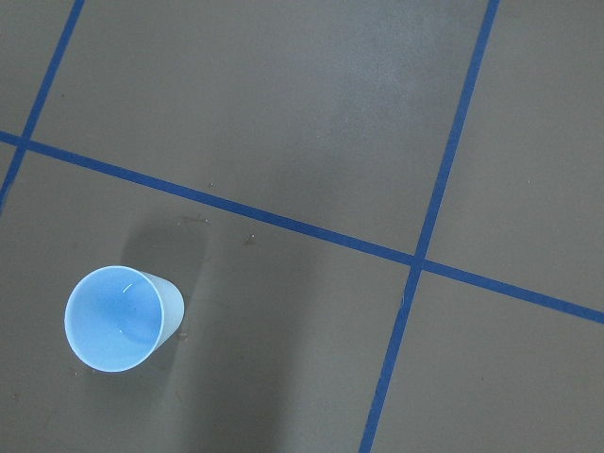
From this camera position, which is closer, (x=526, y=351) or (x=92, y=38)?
(x=526, y=351)

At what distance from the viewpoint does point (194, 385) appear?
395 millimetres

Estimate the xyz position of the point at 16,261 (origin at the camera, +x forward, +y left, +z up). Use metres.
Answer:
(0.413, 0.272, -0.035)

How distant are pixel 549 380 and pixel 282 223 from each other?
276 millimetres

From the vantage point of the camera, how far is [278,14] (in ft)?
1.404

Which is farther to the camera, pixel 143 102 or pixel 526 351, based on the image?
pixel 143 102

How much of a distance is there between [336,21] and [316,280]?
0.252 meters

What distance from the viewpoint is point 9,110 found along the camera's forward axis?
1.408ft

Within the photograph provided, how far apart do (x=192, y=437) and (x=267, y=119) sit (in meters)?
0.301

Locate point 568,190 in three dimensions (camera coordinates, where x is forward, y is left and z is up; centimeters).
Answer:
(40.0, -24.5, 3.2)

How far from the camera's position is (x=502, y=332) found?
39.0cm

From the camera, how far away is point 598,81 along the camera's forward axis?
0.409 meters

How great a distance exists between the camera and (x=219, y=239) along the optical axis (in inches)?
16.05

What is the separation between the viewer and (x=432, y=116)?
41.2 cm

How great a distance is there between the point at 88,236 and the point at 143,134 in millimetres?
111

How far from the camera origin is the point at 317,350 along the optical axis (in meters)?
0.394

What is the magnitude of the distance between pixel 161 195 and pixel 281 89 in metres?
0.154

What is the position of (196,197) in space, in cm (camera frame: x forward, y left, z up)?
(41.3, 10.0, 2.6)

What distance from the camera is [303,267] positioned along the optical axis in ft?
1.318

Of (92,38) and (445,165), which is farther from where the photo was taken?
(92,38)

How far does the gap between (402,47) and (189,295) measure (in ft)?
1.022
